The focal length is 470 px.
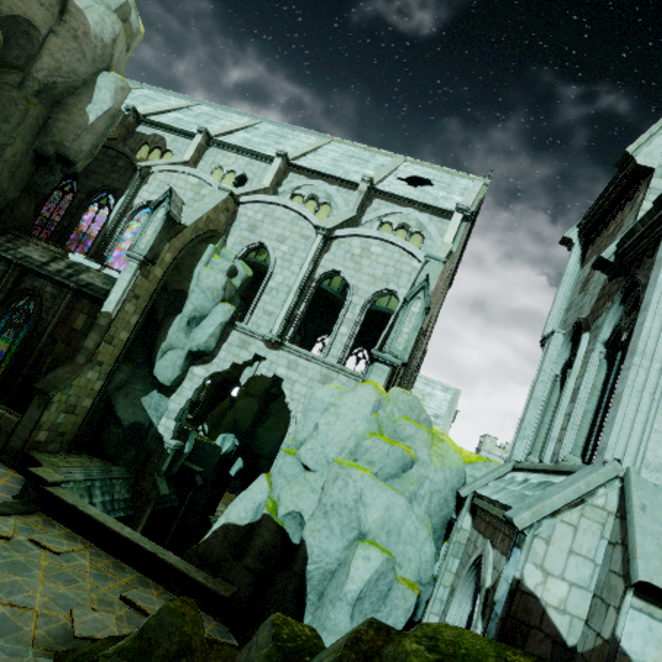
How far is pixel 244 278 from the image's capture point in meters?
24.8

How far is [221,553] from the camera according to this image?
607 inches

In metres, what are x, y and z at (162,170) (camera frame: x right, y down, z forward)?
(-9.89, -9.45, 26.94)

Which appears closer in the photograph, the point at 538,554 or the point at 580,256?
the point at 538,554

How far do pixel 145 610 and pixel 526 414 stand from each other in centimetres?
1193

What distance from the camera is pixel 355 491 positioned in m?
13.6

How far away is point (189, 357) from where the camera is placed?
23148mm

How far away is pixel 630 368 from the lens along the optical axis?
7.81 m

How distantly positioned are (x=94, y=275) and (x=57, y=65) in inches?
427

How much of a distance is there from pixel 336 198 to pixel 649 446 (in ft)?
79.9

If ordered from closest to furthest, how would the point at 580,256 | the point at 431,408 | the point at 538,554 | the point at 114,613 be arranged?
the point at 538,554 < the point at 114,613 < the point at 580,256 < the point at 431,408

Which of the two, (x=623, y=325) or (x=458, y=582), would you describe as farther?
(x=458, y=582)

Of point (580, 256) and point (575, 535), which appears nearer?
point (575, 535)

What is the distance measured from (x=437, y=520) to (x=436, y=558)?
1.29m

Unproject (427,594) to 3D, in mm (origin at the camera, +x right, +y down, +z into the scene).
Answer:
(2688, 7383, 13424)

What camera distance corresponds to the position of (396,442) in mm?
15418

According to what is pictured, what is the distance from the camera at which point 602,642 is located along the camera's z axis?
6.23 meters

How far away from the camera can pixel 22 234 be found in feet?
78.2

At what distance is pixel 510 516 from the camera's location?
7.51 meters

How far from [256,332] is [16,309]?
36.3ft

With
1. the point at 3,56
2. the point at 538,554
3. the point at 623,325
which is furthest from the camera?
the point at 3,56

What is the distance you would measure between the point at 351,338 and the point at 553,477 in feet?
44.6

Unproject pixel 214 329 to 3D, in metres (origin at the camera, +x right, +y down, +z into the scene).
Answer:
(-5.77, -0.10, 22.79)
